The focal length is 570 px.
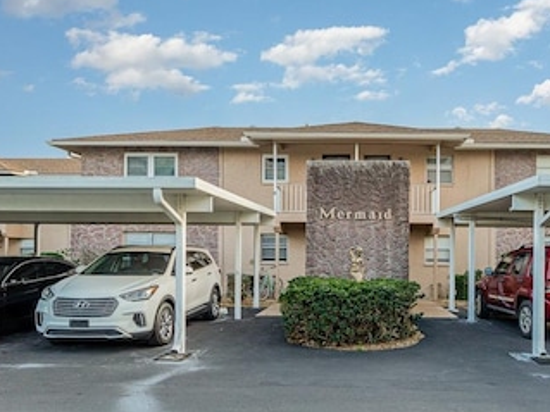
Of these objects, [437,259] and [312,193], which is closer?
[312,193]

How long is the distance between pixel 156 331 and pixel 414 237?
38.1 feet

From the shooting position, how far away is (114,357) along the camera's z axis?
8.70 metres

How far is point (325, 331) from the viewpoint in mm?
9108

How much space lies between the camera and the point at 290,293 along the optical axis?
962cm

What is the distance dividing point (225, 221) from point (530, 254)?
7472mm

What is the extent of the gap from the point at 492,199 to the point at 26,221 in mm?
11835

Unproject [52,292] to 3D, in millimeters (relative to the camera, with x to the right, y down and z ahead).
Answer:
(-3476, 1396, 9497)

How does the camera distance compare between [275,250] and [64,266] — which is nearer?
[64,266]

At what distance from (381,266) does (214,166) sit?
364 inches

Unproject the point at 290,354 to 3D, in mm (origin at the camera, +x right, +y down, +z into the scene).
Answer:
(249, 2303, 8699)

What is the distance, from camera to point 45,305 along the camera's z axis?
9369mm

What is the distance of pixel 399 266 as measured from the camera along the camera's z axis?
40.6ft

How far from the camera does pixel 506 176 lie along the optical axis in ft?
61.0

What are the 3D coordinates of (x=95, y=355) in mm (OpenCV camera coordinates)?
(-2676, 2289, 8883)

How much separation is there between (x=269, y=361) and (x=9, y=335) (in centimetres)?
563

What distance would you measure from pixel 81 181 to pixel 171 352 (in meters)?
2.93

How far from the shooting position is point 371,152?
1917 cm

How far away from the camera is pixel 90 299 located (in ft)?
29.7

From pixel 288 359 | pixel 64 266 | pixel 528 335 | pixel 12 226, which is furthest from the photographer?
pixel 12 226

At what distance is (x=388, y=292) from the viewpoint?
29.7 ft

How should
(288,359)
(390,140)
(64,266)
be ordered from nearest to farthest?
(288,359), (64,266), (390,140)

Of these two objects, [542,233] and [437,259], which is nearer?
[542,233]
